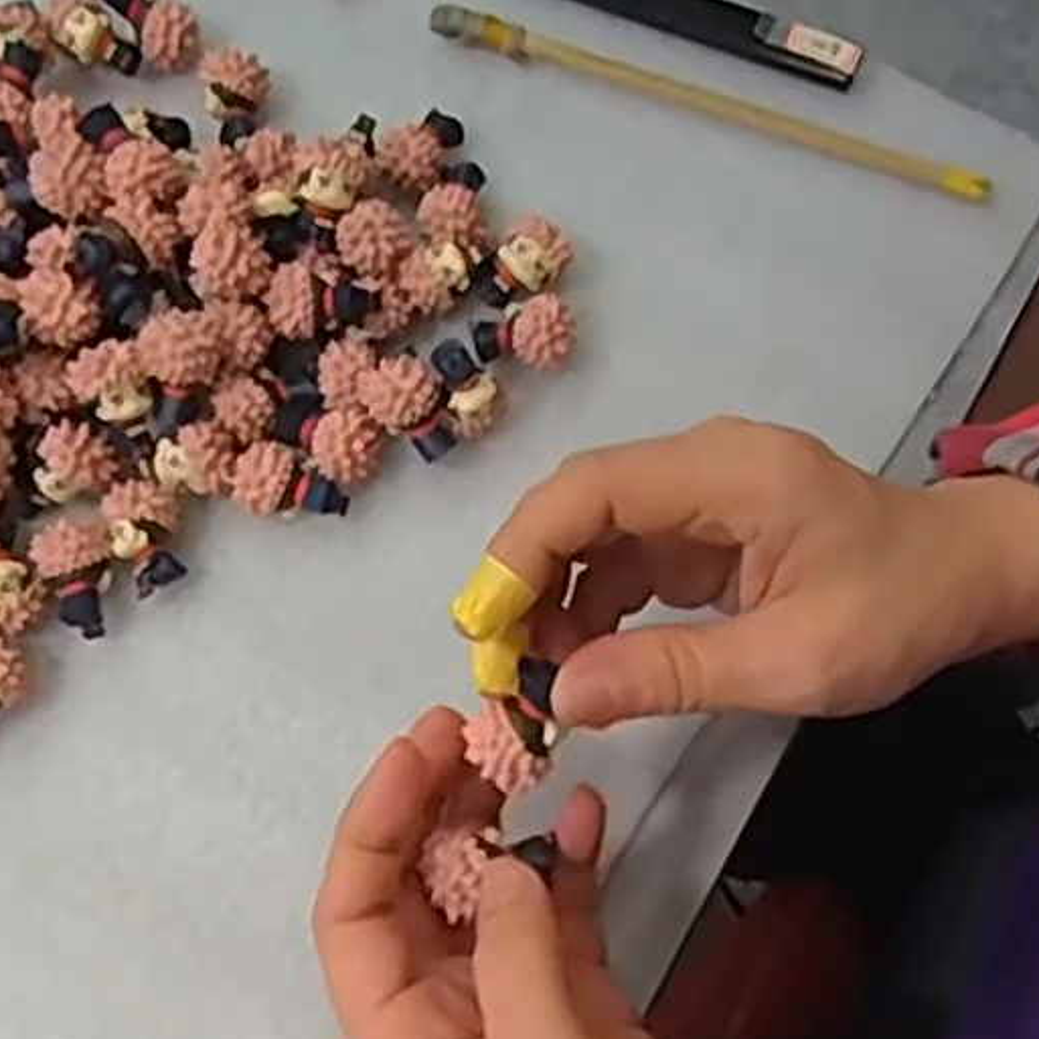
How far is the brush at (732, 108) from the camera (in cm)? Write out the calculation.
Opposite edges: (432, 16), (991, 190)
Physical size across the line of sight ≈ 18.3 cm
Size in pixels = √((991 − 432)² + (190 − 16)²) = 585 px
Focal length ≈ 1300 px
Distance from the camera = focal length × physical size ÷ size in pixels = 1300 × 18.3 ÷ 585 = 40.7 cm
